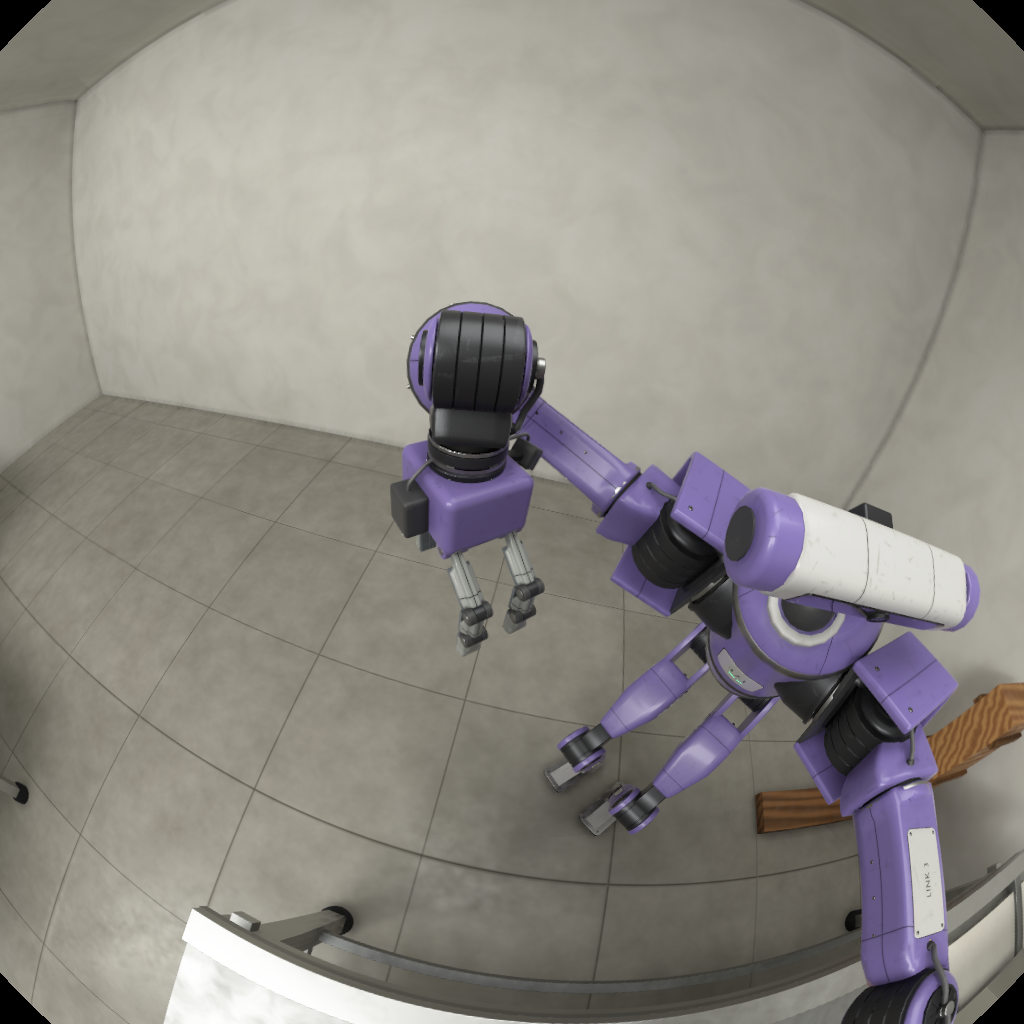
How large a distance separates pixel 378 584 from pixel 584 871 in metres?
1.410

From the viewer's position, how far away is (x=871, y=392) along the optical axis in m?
1.725

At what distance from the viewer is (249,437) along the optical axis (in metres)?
2.470

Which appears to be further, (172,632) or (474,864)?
(172,632)

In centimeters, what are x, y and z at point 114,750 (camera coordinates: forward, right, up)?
(85.8, -150.6, -90.3)

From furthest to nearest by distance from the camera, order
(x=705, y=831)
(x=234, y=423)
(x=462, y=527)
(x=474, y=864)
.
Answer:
(x=234, y=423), (x=705, y=831), (x=474, y=864), (x=462, y=527)

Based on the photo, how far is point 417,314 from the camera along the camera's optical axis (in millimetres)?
2035

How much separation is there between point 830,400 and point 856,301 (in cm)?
60.7

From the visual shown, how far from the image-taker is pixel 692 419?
6.985 ft

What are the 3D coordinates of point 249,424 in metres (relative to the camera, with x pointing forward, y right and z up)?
(2.595, -1.936, 0.645)

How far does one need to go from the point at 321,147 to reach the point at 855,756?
2882 mm

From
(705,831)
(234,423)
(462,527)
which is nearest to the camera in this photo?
(462,527)

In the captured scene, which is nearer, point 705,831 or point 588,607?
point 705,831

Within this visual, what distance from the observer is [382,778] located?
1.130 metres

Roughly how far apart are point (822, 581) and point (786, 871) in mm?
1669

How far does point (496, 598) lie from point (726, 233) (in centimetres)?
204.9

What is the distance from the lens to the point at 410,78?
3.897ft

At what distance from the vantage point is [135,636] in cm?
124.0

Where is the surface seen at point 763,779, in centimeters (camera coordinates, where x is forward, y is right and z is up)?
(121.7, 101.7, -108.2)

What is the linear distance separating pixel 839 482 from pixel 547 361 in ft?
6.721

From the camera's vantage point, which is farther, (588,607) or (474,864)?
(588,607)

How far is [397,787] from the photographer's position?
111.6 centimetres

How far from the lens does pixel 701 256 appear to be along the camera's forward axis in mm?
1585
